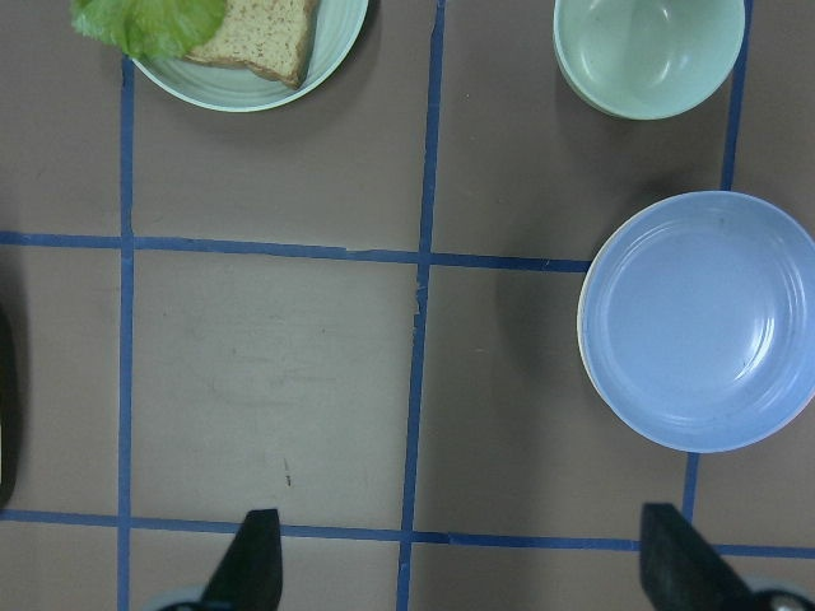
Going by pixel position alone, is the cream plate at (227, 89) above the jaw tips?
Yes
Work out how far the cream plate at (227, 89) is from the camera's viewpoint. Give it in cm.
Approximately 46.2 cm
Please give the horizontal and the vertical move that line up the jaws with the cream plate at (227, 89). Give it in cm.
15.9 cm to the left; 19.3 cm up
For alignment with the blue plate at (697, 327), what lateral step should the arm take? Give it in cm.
22.2 cm to the right
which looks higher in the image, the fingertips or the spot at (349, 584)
The fingertips
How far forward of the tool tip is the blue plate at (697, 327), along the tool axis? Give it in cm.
Approximately 33.2 cm
